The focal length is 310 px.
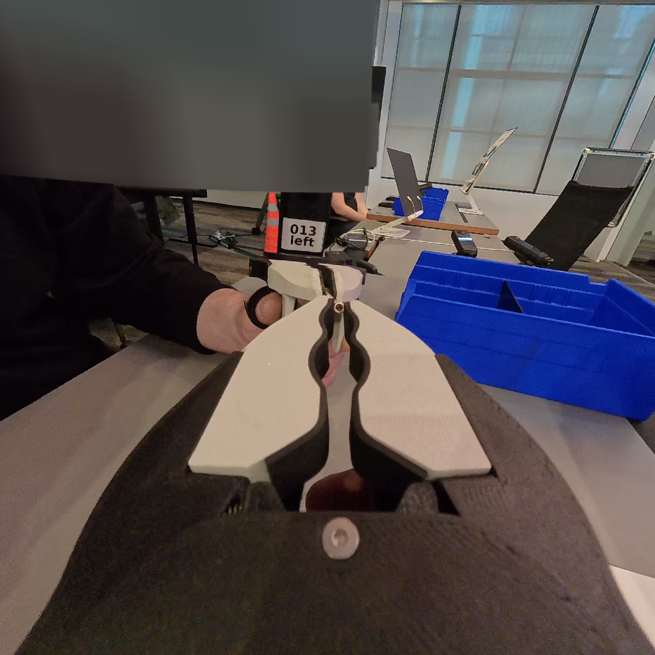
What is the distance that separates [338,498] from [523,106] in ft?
17.885

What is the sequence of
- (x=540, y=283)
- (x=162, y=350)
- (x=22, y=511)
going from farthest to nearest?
(x=540, y=283)
(x=162, y=350)
(x=22, y=511)

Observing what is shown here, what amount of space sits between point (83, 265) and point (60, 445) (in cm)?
19.4

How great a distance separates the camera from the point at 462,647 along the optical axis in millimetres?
40

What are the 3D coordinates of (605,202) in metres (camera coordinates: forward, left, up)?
(0.912, -0.858, 0.385)

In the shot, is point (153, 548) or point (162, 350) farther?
point (162, 350)

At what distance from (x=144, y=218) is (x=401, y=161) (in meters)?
1.106

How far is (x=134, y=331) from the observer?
1.832m

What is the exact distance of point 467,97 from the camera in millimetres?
4056

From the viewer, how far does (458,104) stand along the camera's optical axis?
412.2 cm

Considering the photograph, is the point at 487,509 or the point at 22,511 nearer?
the point at 487,509

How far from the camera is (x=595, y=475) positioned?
0.864 ft

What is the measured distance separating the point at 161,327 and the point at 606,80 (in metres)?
5.731

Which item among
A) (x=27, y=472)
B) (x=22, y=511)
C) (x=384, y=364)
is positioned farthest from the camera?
(x=27, y=472)

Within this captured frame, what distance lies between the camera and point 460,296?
0.509m

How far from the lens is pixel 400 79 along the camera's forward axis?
4164 millimetres

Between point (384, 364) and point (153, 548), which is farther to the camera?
point (384, 364)

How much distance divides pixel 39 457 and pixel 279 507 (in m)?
0.298

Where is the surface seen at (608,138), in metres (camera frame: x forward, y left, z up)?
(3.844, -3.666, 2.466)

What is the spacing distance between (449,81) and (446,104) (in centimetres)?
25.8

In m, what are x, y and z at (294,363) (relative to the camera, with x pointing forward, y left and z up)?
(0.092, 0.009, -0.010)

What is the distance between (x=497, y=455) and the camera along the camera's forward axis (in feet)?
0.217

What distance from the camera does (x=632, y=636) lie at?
0.141 feet
